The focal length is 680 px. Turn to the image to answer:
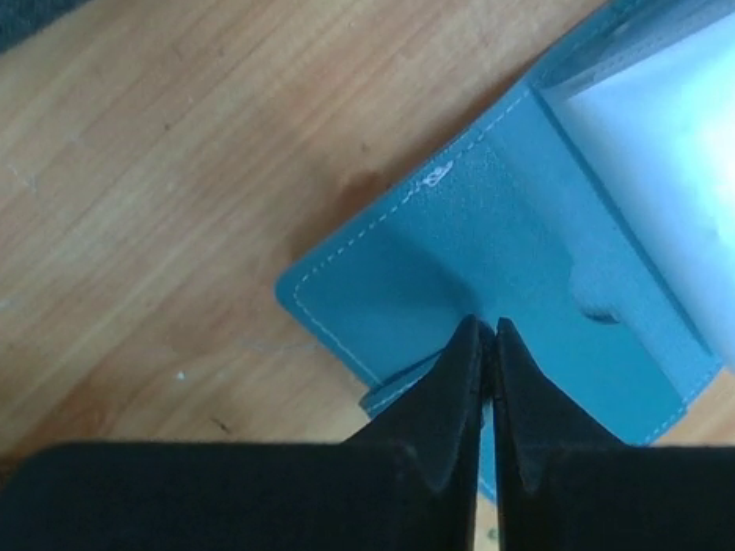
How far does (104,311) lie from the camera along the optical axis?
167mm

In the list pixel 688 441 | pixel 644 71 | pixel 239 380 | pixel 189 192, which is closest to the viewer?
pixel 644 71

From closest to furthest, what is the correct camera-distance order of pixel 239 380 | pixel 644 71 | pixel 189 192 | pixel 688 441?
1. pixel 644 71
2. pixel 189 192
3. pixel 239 380
4. pixel 688 441

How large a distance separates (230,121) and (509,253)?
70 millimetres

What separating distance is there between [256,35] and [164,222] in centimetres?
4.6

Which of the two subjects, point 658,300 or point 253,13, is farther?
point 658,300

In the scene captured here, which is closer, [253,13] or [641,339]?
[253,13]

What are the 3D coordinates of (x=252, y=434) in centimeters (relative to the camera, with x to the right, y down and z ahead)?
(-2.8, 4.0, 18.4)

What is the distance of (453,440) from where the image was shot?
82 mm

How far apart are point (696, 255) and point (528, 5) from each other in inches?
2.68

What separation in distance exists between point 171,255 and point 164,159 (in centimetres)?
2.2

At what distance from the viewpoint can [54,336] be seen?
0.168 meters

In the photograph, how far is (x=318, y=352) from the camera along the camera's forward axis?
17.5 cm

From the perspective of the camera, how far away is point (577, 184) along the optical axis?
0.156 m

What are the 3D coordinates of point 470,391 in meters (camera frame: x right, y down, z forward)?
(0.015, 0.017, 0.100)

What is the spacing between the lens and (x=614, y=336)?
171mm

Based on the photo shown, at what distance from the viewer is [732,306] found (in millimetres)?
149

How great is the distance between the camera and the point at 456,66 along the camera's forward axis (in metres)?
0.148

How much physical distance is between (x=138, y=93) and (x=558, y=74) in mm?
88

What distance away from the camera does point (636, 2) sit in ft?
0.458

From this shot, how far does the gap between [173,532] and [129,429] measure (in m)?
0.156

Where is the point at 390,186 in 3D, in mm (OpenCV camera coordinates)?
(6, -21, 158)

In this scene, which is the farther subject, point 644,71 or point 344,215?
point 344,215
